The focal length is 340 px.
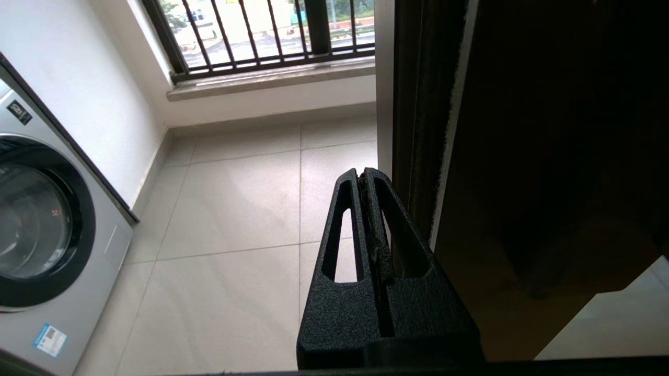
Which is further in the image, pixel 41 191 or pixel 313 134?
pixel 313 134

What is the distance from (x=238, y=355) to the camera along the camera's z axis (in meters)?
1.08

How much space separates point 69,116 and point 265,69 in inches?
34.44

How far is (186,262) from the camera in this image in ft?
4.39

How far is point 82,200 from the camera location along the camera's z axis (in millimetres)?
1124

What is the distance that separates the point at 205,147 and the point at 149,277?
0.74m

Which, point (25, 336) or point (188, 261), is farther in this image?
point (188, 261)

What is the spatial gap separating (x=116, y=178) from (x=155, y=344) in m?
0.70

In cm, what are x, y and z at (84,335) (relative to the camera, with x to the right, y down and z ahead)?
(-82.6, 48.7, 111.4)

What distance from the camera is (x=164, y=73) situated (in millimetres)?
1657

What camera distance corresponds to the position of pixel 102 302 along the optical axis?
119.9 centimetres

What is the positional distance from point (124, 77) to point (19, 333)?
1.12m

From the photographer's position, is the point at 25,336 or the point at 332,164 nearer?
the point at 25,336

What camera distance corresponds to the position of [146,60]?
5.222ft

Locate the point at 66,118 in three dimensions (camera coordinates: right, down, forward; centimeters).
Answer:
(-94.1, -24.9, 118.0)

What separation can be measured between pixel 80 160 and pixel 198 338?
745mm

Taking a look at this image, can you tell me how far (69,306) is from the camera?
105.7 centimetres

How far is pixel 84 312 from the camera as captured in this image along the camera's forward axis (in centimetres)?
111.8

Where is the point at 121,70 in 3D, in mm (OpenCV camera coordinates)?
(-964, -540, 1525)

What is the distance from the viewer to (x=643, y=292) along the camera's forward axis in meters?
1.10

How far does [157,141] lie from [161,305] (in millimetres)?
898
